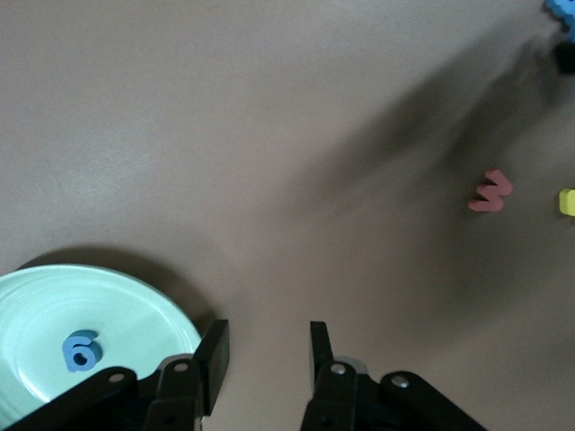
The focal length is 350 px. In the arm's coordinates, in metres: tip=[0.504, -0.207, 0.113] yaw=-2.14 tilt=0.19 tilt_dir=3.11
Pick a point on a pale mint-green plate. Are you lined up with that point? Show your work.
Pale mint-green plate: at (50, 301)
Spot straight below the gripper: (262, 259)
Offset right in the picture ≈ -0.165 m
Offset up in the picture ≈ -0.024 m
Picture right, in the arm's axes = (cos(yaw), sin(yaw)) = (cos(-2.14), sin(-2.14)) = (-0.539, -0.842)
Picture up, in the arm's axes = (-sin(yaw), cos(yaw)) = (0.842, -0.539)
Move = offset right * picture right + offset up * picture up = -0.165 * (-0.539, -0.842) + (-0.024) * (0.842, -0.539) = (0.069, 0.152) m
New position = tip + move = (0.504, -0.207) + (0.069, 0.152) = (0.573, -0.055) m
Length of the move = sqrt(0.069^2 + 0.152^2) = 0.167 m
Lined up (within 0.02 m)? 0.167 >= 0.02, so no
